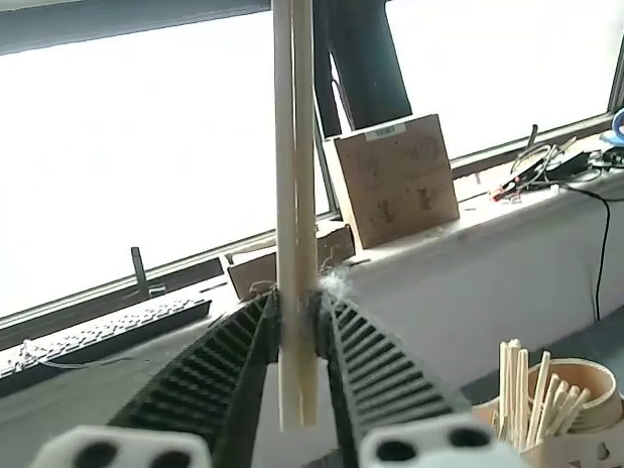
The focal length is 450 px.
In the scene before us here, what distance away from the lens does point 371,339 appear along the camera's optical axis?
0.108 metres

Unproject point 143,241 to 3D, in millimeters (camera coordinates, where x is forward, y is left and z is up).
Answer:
(784, 290, -13)

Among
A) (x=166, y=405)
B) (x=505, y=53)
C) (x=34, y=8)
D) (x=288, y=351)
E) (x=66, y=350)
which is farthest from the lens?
(x=505, y=53)

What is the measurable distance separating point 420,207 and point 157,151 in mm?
446

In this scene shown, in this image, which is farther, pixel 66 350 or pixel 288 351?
pixel 66 350

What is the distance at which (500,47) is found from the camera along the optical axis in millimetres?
943

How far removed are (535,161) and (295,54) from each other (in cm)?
73.7

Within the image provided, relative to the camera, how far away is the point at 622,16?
1.041 meters

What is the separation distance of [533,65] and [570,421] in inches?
33.22

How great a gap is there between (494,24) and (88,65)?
0.766 m

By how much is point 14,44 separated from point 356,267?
0.586m

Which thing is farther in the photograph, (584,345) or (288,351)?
(584,345)

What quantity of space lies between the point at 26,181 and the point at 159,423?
753mm

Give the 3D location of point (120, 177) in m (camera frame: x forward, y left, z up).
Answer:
(0.756, 0.318, 0.095)

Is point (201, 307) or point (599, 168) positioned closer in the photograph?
point (201, 307)

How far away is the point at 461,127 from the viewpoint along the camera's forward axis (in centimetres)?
94.4

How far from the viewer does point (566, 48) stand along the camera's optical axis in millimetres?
1003

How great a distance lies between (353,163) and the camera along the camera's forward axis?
66.7 centimetres

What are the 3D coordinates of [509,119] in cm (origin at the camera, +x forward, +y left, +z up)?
(98.5, -42.6, 24.7)

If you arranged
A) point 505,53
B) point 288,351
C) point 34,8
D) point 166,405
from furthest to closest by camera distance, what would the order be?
1. point 505,53
2. point 34,8
3. point 288,351
4. point 166,405

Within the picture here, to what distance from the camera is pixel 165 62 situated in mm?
744

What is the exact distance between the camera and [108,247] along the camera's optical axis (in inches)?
30.18

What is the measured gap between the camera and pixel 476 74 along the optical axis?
93.5 centimetres
